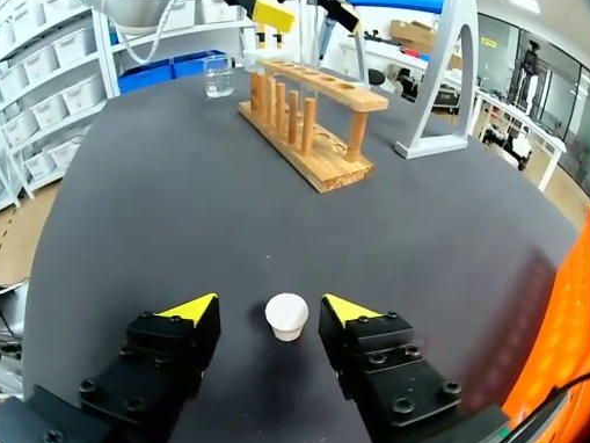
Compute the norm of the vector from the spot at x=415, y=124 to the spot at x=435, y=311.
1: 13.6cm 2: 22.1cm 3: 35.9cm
2
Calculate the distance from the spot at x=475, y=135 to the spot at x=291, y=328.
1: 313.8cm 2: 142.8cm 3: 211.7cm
1
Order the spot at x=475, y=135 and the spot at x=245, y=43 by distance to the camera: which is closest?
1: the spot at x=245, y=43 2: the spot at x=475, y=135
1
